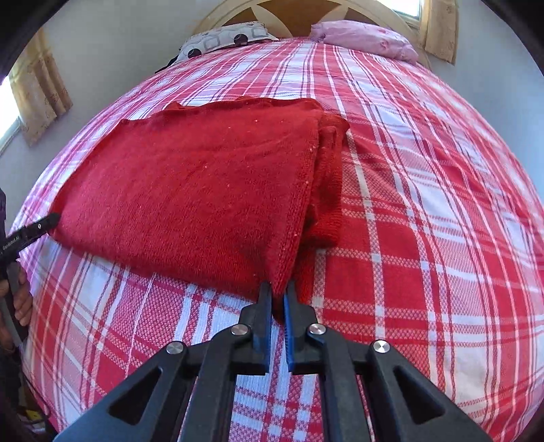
hey which is further back, the spot at (x=346, y=156) or the spot at (x=233, y=213)
Answer in JSON.
Answer: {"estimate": "spot at (x=346, y=156)"}
Depth estimate for the red knit sweater at (x=190, y=190), please. Give it in cm. Answer in JSON.
Answer: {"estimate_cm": 16.2}
Report the depth value at the plaid bed at (x=425, y=238). Give it in cm. Answer in JSON.
Answer: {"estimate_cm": 14.2}
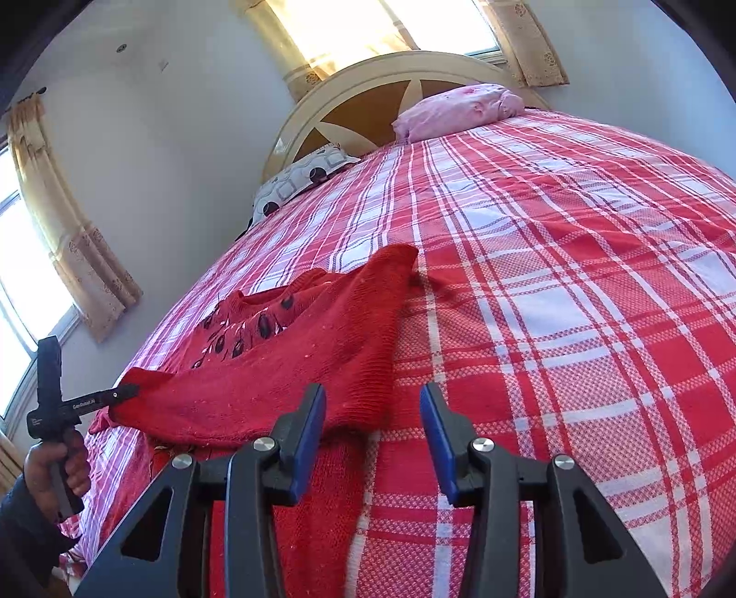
hey which is further back, the spot at (x=232, y=198) or the sweater at (x=299, y=359)
Answer in JSON.
Answer: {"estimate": "spot at (x=232, y=198)"}
Depth estimate for the cream arched wooden headboard at (x=368, y=88), please. Give it in cm. Answer in JSON.
Answer: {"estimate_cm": 119.5}
Report the depth value at the pink crumpled pillow at (x=456, y=113). Give it in cm. Answer in JSON.
Answer: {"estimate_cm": 87.7}
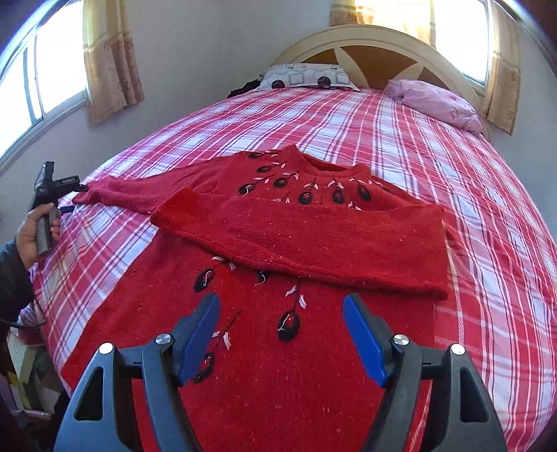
hey which is further back, the patterned pillow at (x=306, y=78) or the plaid bedspread at (x=400, y=139)
Answer in JSON.
Answer: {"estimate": "patterned pillow"}
Depth estimate for the red knitted sweater at (x=313, y=243), please. Give it in cm. Answer in JSON.
Answer: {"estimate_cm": 23.7}
Report the depth value at the pink pillow at (x=435, y=101). Give it in cm. Answer in JSON.
Answer: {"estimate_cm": 74.7}
